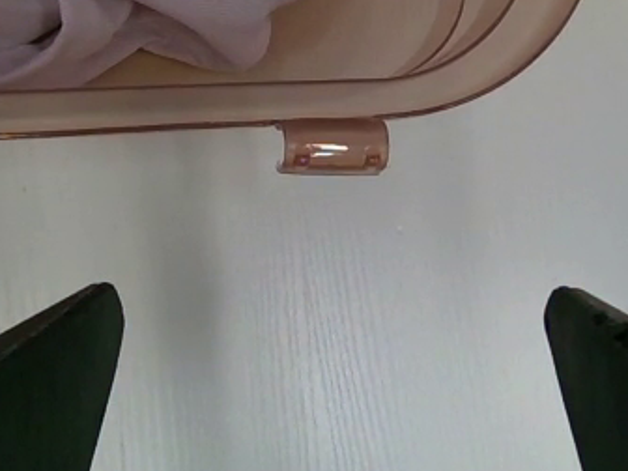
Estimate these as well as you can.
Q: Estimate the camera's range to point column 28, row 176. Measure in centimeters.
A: 33.2 centimeters
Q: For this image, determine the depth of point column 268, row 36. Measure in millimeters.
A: 317 millimeters
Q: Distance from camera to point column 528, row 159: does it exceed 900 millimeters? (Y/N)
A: N
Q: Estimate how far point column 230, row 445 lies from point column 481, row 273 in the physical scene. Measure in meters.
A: 0.150 meters
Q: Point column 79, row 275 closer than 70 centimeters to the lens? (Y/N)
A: Y
